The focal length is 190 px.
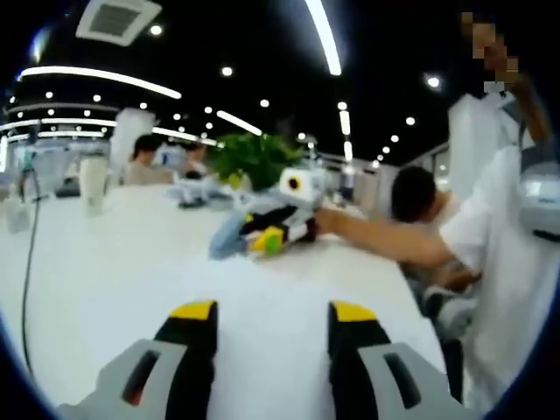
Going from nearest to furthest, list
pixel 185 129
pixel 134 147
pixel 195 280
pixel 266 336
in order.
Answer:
pixel 266 336 < pixel 195 280 < pixel 134 147 < pixel 185 129

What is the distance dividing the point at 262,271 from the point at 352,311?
153 millimetres

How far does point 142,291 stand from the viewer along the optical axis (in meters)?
0.134

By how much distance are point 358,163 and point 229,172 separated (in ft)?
18.784

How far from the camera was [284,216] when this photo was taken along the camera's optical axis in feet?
1.125

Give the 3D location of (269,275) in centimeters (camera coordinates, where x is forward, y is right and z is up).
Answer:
(22.5, -1.0, -7.2)

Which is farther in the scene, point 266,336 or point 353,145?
point 353,145

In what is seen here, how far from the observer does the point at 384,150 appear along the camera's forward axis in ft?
16.190

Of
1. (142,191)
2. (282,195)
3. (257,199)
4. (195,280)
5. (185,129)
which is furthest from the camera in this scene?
(185,129)

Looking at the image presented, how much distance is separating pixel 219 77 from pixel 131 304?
4170 mm

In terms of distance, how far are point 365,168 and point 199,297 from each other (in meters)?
6.108

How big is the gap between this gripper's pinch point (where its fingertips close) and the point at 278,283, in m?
0.090

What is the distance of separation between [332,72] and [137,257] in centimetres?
302.6

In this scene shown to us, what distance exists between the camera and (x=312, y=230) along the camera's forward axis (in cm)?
36.6

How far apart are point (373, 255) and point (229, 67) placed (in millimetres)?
3570

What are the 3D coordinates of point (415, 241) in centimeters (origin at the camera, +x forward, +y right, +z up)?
(31.3, 28.8, -4.9)

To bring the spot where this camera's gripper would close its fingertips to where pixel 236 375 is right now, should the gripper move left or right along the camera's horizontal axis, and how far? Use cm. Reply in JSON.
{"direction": "left", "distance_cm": 2.3}

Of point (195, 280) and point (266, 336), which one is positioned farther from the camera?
point (195, 280)

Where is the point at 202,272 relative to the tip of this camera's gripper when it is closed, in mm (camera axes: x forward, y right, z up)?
(76, -86, -14)

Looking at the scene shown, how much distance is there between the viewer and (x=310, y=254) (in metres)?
0.313

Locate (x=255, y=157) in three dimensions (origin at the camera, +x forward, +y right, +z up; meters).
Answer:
(0.549, -0.067, 0.182)

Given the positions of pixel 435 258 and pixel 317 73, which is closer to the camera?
pixel 435 258

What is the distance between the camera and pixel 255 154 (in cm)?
56.8

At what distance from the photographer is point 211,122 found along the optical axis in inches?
193.43

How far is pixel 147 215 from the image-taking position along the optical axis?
0.361 meters

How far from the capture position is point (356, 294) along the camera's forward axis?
7.85 inches

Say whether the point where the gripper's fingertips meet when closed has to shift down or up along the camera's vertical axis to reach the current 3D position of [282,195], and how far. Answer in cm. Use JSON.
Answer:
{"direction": "up", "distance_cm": 9.2}
